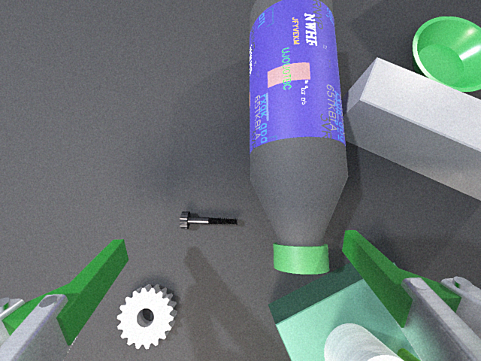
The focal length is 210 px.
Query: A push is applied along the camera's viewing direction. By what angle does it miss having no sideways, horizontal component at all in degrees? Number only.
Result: 11
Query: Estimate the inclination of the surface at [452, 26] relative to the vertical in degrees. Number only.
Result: 37
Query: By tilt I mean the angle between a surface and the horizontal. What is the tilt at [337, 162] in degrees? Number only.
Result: 30
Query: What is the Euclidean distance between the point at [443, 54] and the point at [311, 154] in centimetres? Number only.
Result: 18
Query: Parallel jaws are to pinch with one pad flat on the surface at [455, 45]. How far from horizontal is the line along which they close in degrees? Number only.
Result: 44
